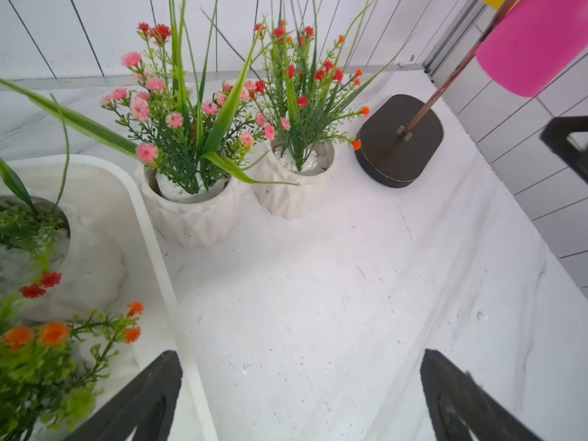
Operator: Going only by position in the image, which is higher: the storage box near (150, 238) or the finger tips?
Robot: The storage box near (150, 238).
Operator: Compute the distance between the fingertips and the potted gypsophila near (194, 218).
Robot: 151 millimeters.
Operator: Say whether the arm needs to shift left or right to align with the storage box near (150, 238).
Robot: Left.
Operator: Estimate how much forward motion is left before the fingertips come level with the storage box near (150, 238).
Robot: 97 millimeters.
